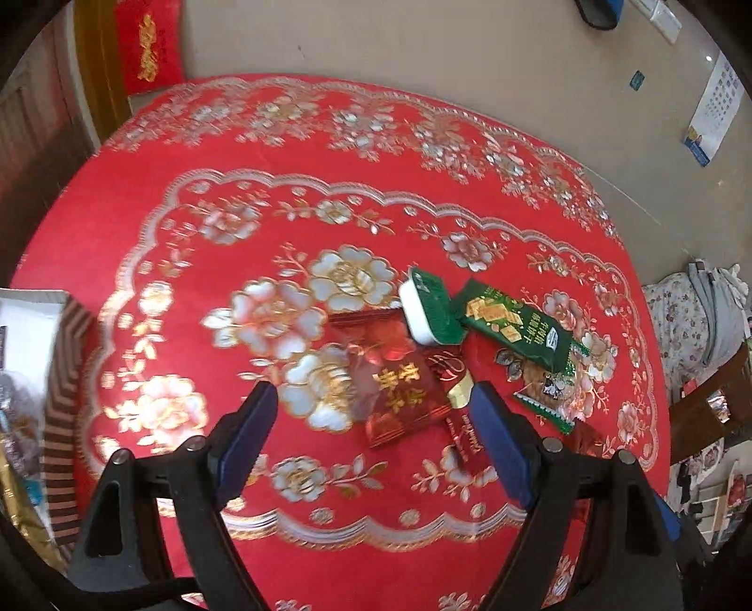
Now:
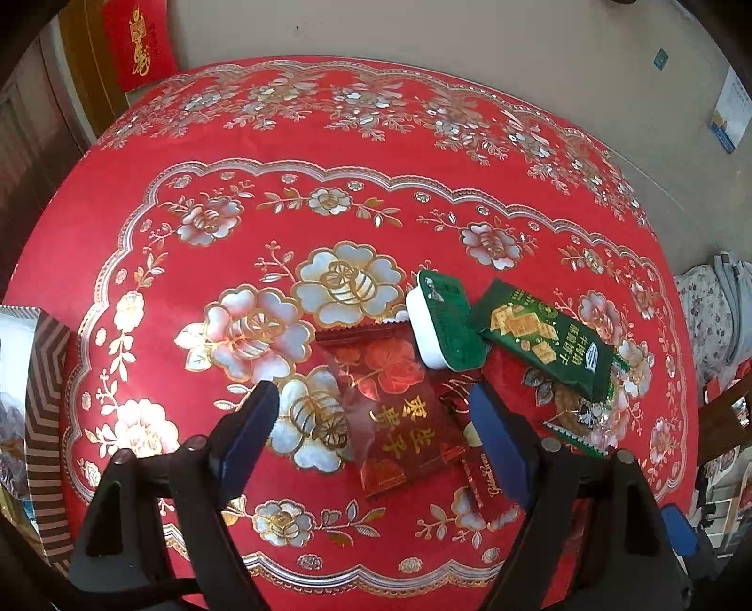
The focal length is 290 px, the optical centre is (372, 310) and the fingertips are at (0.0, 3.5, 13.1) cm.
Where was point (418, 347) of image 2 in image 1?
[409, 328]
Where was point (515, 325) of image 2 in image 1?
[486, 312]
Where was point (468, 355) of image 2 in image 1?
[450, 334]
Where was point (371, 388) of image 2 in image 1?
[375, 356]
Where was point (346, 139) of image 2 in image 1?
[346, 159]
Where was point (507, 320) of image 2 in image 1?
[480, 309]
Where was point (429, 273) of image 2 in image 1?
[418, 270]
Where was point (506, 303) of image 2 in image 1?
[479, 296]
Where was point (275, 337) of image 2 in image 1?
[292, 320]
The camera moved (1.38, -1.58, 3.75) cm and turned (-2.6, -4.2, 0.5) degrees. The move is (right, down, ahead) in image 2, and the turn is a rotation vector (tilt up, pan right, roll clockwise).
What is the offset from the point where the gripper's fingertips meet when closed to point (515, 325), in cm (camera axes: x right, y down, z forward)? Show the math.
In image 1: (486, 312)
Lens distortion: small
With the camera's turn undone = (486, 312) rotated by (2.6, 4.2, -0.5) degrees = (511, 298)
Parallax in y = 298 - 325 = -27 px
Pixels from centre = 298 - 310 = -12 px
Depth = (focal length * move down - pixels from centre * move ahead) / parallax = (290 * (-1.58) - (-12) * 3.75) / (-27) = (-458.2 - (-45)) / (-27) = -413.2 / (-27) = 15.3 cm
Right of the camera ≈ 8.2 cm
Down from the camera ≈ 0.9 cm
From the fingertips = (right, down, depth) - fingertips = (8.2, 0.9, 15.3) - (0.0, 3.5, 13.1) = (8.2, -2.6, 2.2) cm
Would the fingertips close on that exact spot? no
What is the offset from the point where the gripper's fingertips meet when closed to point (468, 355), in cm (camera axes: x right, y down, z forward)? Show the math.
In image 1: (450, 334)
Lens distortion: small
With the camera's turn undone = (450, 334) rotated by (2.6, 4.2, -0.5) degrees = (473, 320)
Parallax in y = 320 - 355 = -35 px
Pixels from centre = 320 - 310 = 10 px
Depth = (focal length * move down - pixels from centre * move ahead) / parallax = (290 * (-1.58) - 10 * 3.75) / (-35) = (-458.2 - 37.5) / (-35) = -495.7 / (-35) = 14.2 cm
Right of the camera ≈ 4.9 cm
Down from the camera ≈ 2.3 cm
From the fingertips = (right, down, depth) - fingertips = (4.9, 2.3, 14.2) - (0.0, 3.5, 13.1) = (4.9, -1.2, 1.1) cm
Would the fingertips close on that exact spot? maybe
